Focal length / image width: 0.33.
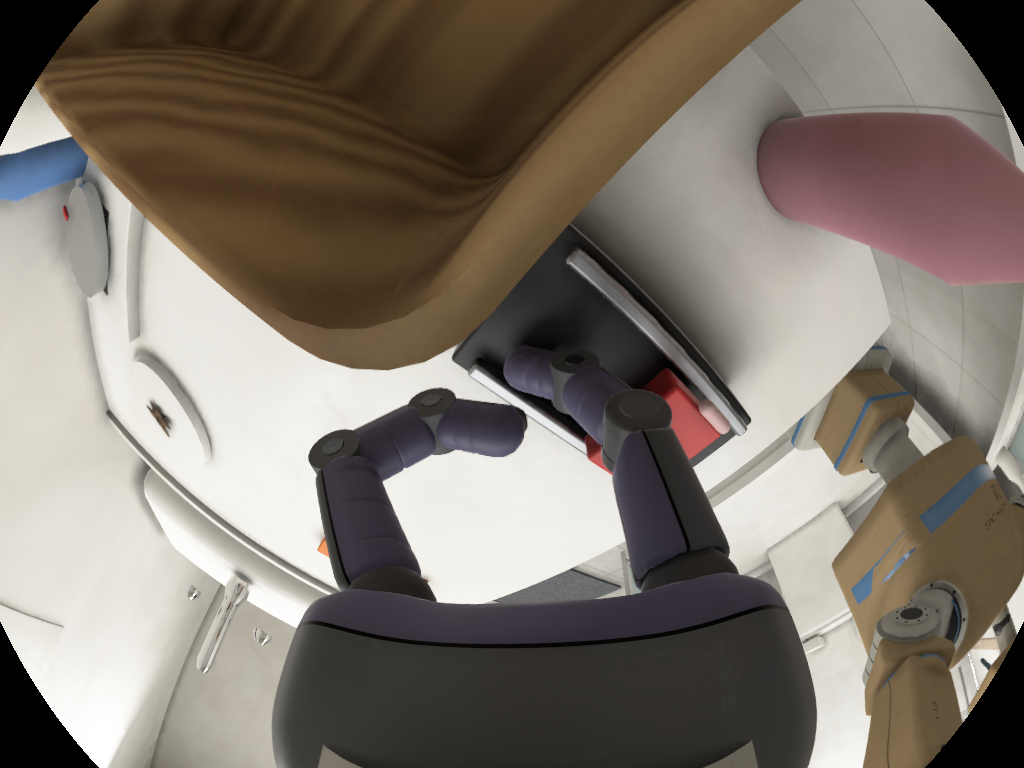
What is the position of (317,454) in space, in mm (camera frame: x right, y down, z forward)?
(-57, 21, 86)

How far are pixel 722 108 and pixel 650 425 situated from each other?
15.2cm

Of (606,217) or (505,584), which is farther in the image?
(505,584)

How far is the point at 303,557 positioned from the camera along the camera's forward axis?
1.222ft

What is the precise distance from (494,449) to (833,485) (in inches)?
96.83

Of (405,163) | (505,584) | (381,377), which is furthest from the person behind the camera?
(505,584)

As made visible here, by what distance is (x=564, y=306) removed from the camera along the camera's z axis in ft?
0.414

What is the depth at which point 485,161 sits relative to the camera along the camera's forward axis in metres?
0.120

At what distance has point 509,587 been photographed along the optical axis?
0.336m

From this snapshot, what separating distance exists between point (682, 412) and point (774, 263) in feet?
0.350

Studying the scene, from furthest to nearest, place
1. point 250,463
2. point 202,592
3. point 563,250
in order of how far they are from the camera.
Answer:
point 202,592
point 250,463
point 563,250

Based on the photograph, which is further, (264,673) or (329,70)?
(264,673)

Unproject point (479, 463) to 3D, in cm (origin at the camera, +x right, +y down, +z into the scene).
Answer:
(-2.2, 5.4, 22.5)

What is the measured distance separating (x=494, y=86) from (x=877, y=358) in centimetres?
86.2

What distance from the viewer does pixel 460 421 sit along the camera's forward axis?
9.8 centimetres

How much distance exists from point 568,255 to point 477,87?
86 mm

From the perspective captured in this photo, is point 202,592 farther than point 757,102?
Yes

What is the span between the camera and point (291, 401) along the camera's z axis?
0.212 m

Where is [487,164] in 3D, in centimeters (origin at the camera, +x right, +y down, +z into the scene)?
(-1.0, -9.1, 12.0)

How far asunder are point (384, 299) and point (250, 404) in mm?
270

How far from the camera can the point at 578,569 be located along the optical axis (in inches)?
80.17

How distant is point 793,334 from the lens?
6.07 inches

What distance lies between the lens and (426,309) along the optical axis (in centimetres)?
3.0
